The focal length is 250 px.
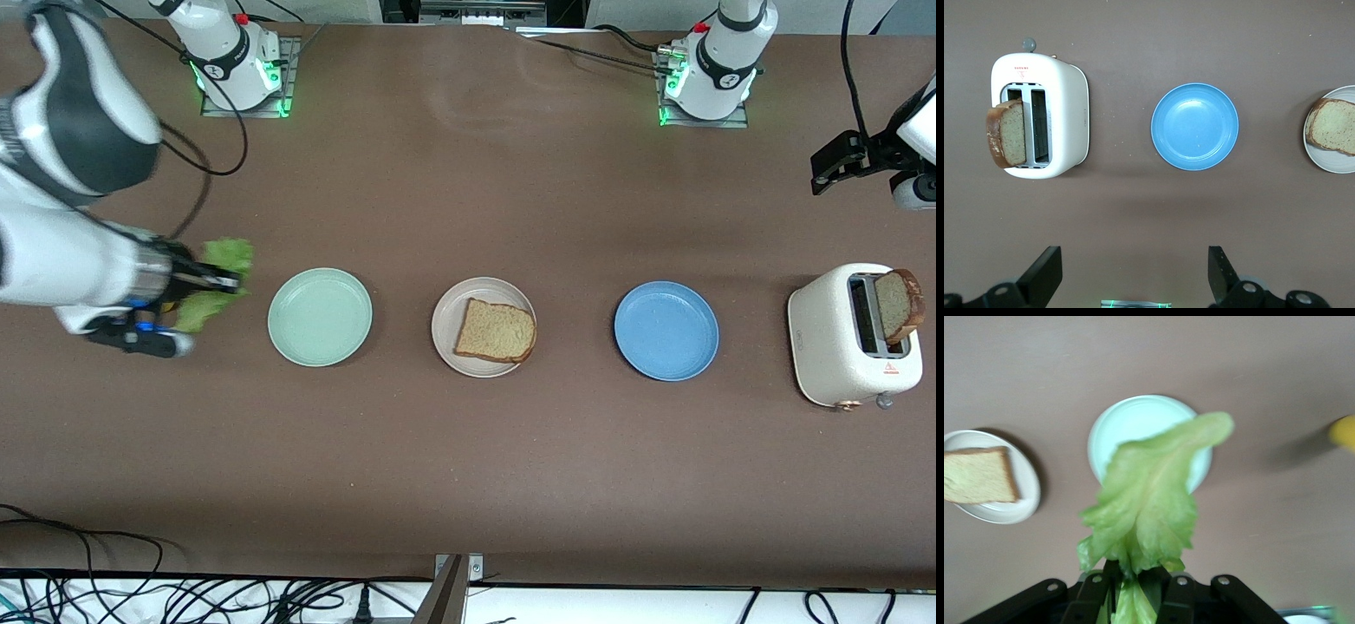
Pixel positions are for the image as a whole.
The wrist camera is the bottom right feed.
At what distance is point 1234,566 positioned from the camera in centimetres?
54.5

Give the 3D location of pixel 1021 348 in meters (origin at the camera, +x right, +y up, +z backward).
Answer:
(-0.201, 0.189, -0.382)

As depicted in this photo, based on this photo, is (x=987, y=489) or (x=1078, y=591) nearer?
(x=1078, y=591)

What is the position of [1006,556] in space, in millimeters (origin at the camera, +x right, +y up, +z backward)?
(-344, -205, -587)

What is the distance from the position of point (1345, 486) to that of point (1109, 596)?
0.495 m

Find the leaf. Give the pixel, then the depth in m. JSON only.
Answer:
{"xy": [1149, 502], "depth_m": 0.125}

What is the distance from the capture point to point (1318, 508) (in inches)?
18.31

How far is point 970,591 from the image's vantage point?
65.4 centimetres

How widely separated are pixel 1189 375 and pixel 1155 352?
0.204 feet

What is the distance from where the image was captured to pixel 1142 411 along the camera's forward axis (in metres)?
0.403

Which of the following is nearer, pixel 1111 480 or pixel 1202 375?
pixel 1111 480

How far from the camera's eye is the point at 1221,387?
0.384m

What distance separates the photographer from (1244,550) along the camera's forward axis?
52.4 centimetres

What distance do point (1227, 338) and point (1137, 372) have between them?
14.0cm

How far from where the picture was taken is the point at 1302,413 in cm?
39.2

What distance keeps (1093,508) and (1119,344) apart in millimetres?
316

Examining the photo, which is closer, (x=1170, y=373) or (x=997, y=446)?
(x=1170, y=373)

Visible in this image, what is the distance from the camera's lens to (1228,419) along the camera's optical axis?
0.394 ft
